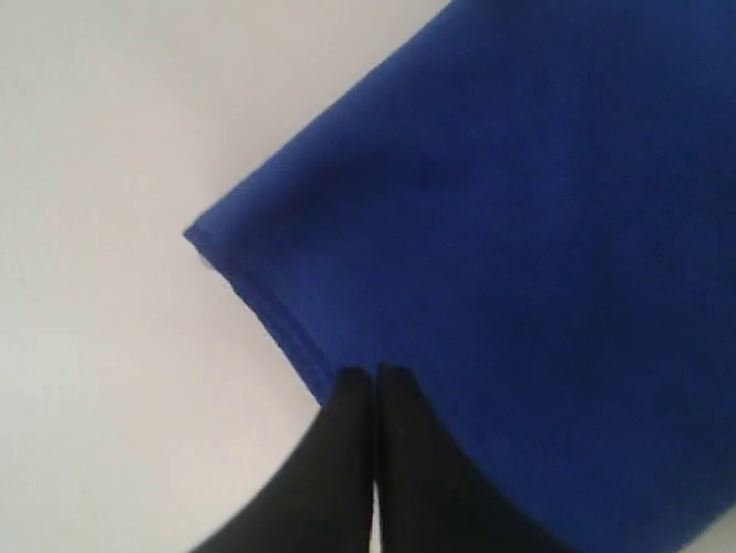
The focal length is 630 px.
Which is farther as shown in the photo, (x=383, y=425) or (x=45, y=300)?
(x=45, y=300)

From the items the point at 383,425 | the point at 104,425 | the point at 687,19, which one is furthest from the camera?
the point at 104,425

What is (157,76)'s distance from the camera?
10.20 inches

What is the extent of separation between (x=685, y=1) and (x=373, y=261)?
0.129m

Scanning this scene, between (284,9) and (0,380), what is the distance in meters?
0.184

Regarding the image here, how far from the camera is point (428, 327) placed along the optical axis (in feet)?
0.674

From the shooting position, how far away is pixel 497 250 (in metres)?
0.204

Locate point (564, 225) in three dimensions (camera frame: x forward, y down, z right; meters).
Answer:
(0.200, -0.016, 0.062)

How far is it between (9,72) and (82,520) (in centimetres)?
19.0

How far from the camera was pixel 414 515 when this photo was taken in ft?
0.238

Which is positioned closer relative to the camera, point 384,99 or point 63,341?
point 384,99

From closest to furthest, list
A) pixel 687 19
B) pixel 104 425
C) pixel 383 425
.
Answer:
pixel 383 425 < pixel 687 19 < pixel 104 425

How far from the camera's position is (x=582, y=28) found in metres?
0.204

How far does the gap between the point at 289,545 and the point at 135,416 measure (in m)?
0.189

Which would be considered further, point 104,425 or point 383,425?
point 104,425

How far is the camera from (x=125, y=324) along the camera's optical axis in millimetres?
244

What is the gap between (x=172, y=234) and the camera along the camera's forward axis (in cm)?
24.5

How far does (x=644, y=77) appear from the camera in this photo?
200mm

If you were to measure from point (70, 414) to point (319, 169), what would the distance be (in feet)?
0.436

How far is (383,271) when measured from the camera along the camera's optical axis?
0.211 metres

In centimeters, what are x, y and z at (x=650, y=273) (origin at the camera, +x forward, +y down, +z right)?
(19.4, -0.1, 8.6)

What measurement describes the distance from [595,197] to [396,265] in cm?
6.7

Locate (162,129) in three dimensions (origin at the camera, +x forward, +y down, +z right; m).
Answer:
(0.254, -0.060, -0.083)
